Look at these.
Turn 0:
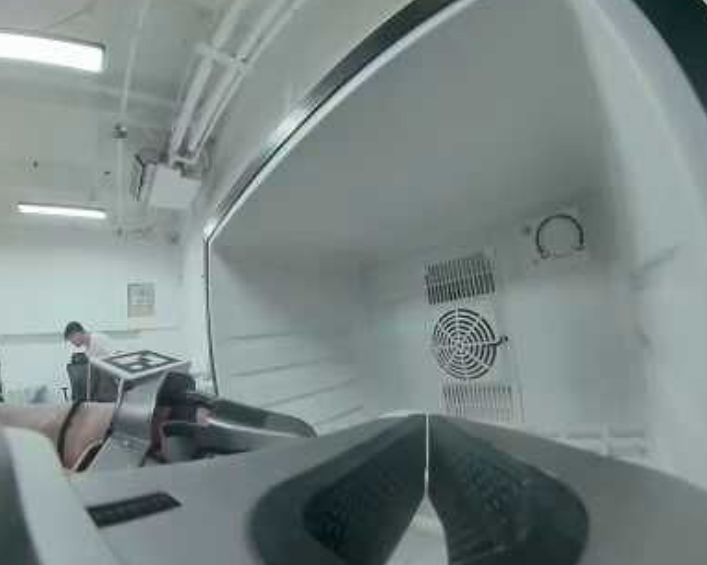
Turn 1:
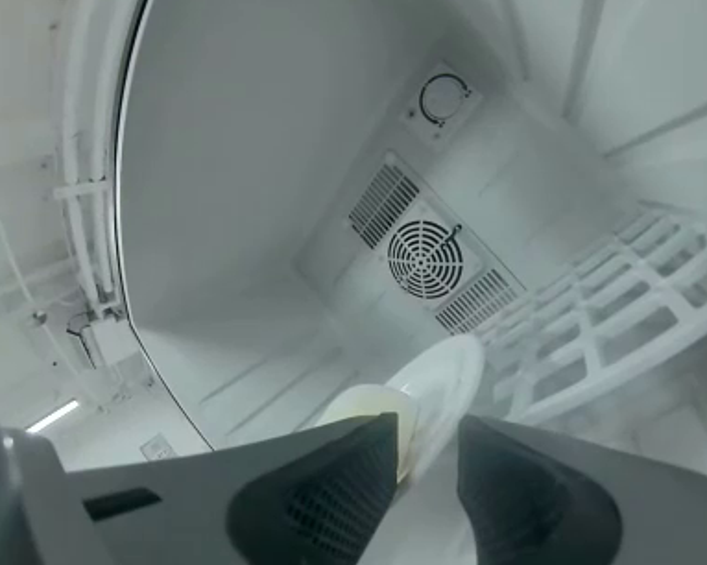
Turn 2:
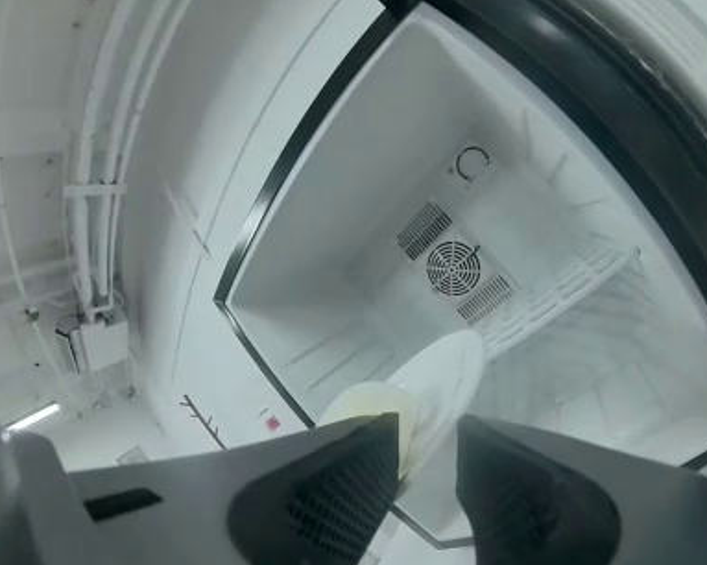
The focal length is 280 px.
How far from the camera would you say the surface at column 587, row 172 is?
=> It's 12.4 cm away.
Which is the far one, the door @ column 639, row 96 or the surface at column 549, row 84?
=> Farther: the surface at column 549, row 84
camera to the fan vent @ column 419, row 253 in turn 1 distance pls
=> The camera is 26.0 cm from the fan vent @ column 419, row 253 in turn 1.
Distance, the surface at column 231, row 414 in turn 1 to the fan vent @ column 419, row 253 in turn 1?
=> It comes to 24.2 cm.
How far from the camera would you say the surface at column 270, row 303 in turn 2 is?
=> About 39.0 cm.
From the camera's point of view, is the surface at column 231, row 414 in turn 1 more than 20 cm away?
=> Yes
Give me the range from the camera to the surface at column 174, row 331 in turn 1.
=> It's roughly 28.1 cm from the lens.
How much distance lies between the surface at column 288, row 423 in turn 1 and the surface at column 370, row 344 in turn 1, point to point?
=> Best guess: 13.7 cm.
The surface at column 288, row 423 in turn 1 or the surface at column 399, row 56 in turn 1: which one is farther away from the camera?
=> That would be the surface at column 288, row 423 in turn 1.
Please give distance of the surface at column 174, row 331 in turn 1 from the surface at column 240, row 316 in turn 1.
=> ~7.5 cm
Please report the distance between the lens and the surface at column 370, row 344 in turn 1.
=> Somewhere near 35.9 cm.
